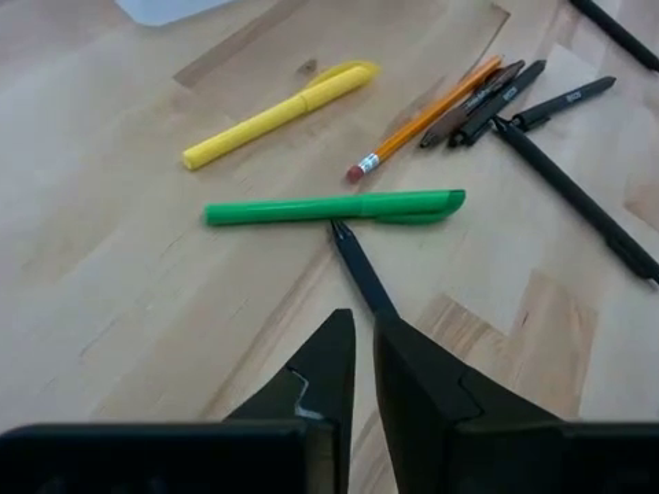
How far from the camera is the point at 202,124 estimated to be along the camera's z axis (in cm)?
22.7

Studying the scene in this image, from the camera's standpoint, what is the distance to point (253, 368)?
177mm

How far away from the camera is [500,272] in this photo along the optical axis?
239 mm

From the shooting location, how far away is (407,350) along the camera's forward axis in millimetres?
82

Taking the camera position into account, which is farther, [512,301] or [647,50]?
[647,50]

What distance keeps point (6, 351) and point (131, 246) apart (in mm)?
58

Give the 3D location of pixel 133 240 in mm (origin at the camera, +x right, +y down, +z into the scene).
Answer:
(-83, -3, 187)

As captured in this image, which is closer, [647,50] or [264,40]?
[264,40]

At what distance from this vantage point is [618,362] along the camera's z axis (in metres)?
0.233

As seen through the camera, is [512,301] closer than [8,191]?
No

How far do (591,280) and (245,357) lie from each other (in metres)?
0.201

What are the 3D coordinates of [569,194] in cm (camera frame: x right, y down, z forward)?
(14.9, -3.3, 27.9)

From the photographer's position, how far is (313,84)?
0.834ft

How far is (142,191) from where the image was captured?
200mm

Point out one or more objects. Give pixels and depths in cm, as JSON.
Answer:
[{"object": "yellow marker", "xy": [279, 117], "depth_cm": 23.6}, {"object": "orange pencil", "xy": [422, 122], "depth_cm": 27.0}, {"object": "green pen", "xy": [334, 207], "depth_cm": 21.6}, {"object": "black pen", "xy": [360, 268], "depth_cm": 20.6}]

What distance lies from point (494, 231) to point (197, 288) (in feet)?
0.541

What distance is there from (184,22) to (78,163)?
115 mm

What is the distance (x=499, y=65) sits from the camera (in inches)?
12.99
